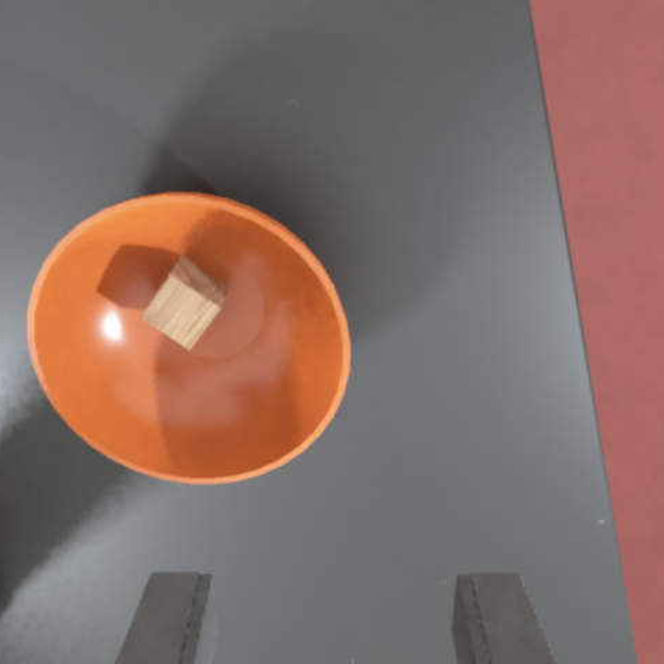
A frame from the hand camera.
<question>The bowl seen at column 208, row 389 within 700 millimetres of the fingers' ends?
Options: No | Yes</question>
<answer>Yes</answer>
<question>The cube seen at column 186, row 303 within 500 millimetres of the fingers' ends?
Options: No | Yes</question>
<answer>Yes</answer>
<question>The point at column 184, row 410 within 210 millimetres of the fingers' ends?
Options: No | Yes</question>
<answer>No</answer>
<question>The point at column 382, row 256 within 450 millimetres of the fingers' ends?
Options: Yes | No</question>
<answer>Yes</answer>
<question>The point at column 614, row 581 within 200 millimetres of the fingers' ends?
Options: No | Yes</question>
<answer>No</answer>
